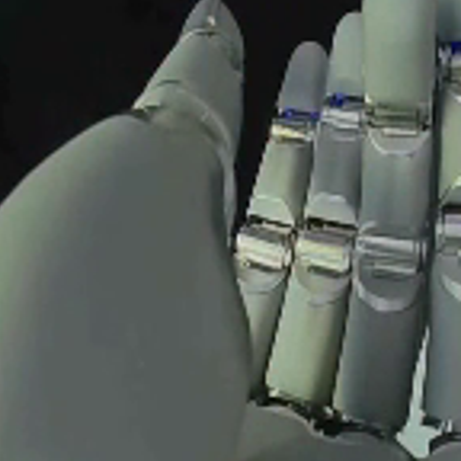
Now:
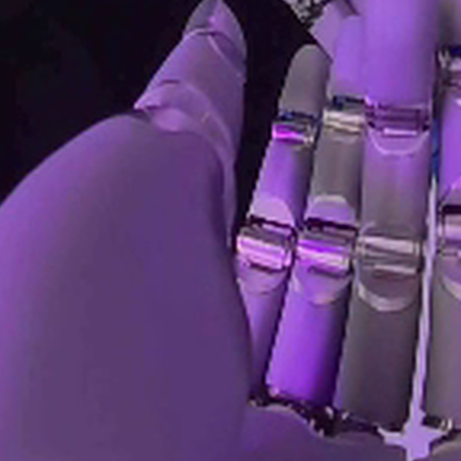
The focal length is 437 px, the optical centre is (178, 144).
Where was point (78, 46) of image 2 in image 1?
[99, 47]
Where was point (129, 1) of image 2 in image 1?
[150, 1]
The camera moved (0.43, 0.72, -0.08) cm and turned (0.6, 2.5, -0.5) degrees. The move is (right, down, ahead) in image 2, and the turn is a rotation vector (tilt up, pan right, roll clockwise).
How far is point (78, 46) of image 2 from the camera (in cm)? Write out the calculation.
In image 1: (99, 47)
Lens distortion: too large to triangulate
Depth ≈ 68.3 cm
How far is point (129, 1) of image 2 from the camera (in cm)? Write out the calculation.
In image 1: (150, 1)
Lens distortion: too large to triangulate
Depth ≈ 69.1 cm
